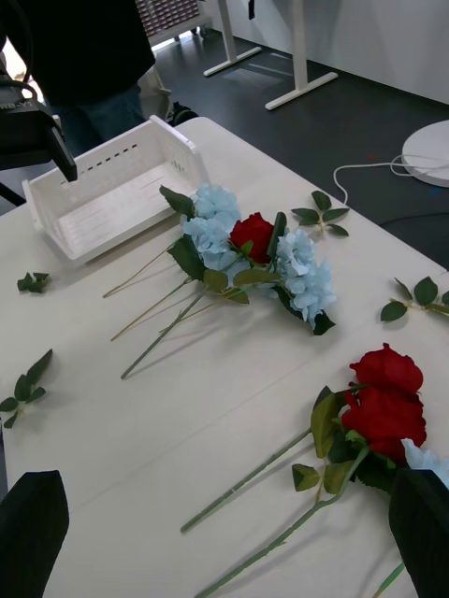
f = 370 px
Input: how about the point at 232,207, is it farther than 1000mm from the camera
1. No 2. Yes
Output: 1. No
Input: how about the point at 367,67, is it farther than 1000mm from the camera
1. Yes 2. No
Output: 1. Yes
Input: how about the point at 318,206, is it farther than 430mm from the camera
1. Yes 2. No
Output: 1. Yes
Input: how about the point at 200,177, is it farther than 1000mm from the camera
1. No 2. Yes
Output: 1. No
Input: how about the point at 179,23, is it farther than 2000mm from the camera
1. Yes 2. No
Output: 1. Yes
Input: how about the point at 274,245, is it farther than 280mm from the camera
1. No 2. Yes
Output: 2. Yes
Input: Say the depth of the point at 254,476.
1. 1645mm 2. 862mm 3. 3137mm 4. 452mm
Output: 4. 452mm
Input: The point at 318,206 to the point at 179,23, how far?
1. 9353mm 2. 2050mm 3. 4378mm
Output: 3. 4378mm
